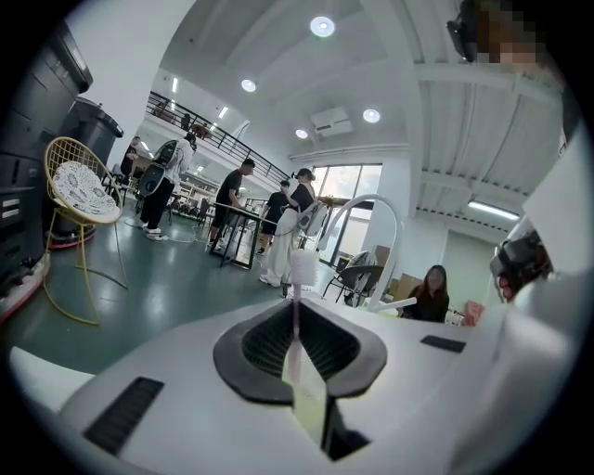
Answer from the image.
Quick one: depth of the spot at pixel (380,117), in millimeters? 3408
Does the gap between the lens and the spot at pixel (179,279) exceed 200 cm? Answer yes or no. No
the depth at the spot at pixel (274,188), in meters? 6.621
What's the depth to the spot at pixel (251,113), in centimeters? 483.5
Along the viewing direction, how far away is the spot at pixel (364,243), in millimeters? 4288
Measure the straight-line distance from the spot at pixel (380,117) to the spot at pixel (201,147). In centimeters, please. 626.9
